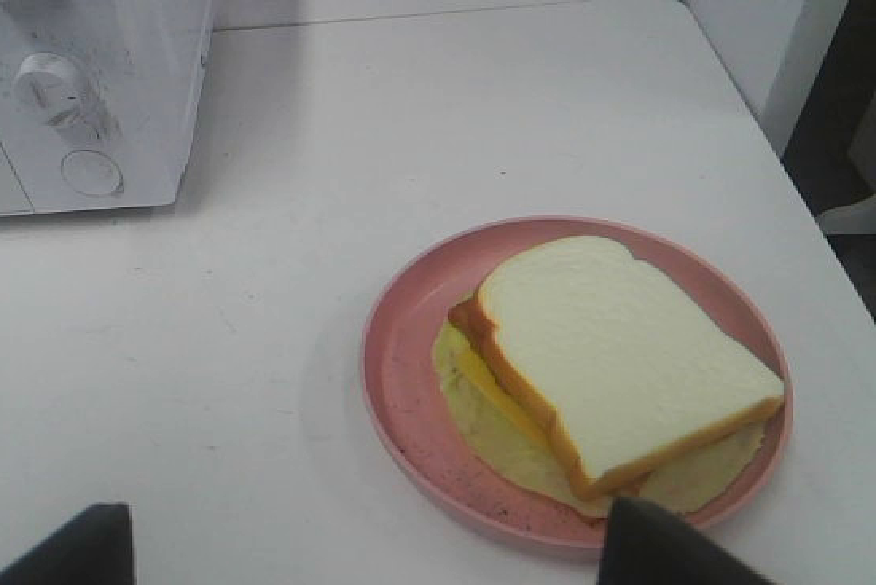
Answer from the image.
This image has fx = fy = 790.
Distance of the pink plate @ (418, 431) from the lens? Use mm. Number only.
410
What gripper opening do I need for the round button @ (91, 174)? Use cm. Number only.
3
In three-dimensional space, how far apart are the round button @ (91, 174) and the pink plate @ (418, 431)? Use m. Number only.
0.26
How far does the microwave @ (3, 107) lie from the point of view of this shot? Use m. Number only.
0.46
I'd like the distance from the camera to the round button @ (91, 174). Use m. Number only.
0.50
